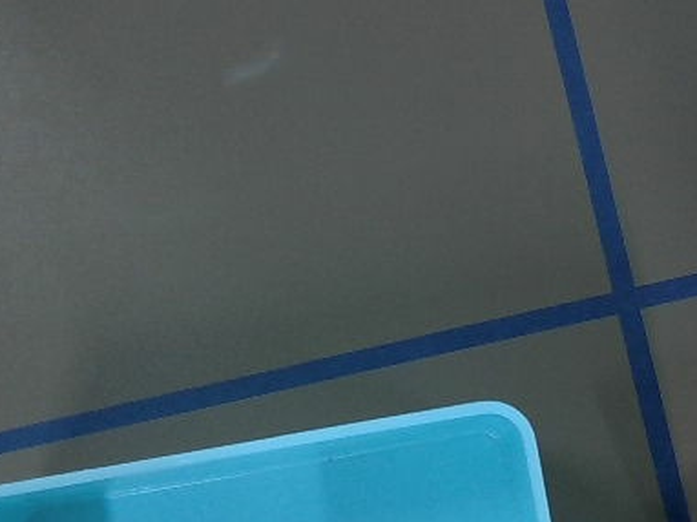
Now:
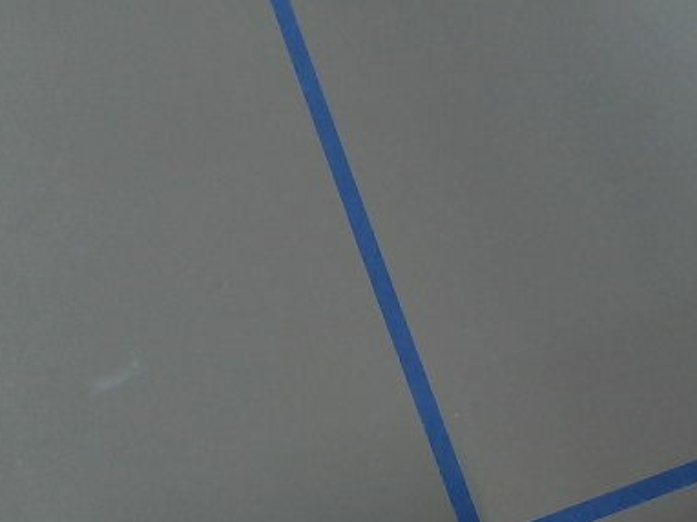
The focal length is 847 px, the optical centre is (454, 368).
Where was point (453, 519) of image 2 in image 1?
[602, 263]
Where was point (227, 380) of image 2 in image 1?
[373, 85]
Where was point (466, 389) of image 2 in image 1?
[634, 126]
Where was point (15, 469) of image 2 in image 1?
[142, 155]
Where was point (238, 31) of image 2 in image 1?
out of view
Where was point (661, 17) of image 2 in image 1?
out of view
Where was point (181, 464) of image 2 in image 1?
[318, 170]
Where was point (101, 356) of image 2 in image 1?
[239, 44]
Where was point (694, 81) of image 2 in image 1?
out of view
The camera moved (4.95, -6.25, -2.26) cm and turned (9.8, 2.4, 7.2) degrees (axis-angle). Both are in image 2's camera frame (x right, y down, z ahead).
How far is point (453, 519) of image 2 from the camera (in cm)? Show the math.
In image 1: (602, 263)
Lens distortion: small
With the camera's turn undone = (602, 263) rotated by (-9.8, -2.4, -7.2) degrees = (560, 393)
Disparity in y = 393 - 519 = -126 px
Pixels from centre = 393 - 368 = 25 px
Depth = (focal length × move down - pixels from centre × move ahead) / disparity = (847 × (-6.25) - 25 × (-2.26)) / (-126) = (-5293.75 - (-56.5)) / (-126) = -5237.25 / (-126) = 41.6 cm
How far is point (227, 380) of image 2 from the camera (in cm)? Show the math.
In image 1: (373, 85)
Lens distortion: small
With the camera's turn undone = (373, 85) rotated by (-9.8, -2.4, -7.2) degrees = (316, 251)
Disparity in y = 251 - 380 = -129 px
Pixels from centre = 251 - 368 = -117 px
Depth = (focal length × move down - pixels from centre × move ahead) / disparity = (847 × (-6.25) - (-117) × (-2.26)) / (-129) = (-5293.75 - 264.42) / (-129) = -5558.17 / (-129) = 43.1 cm
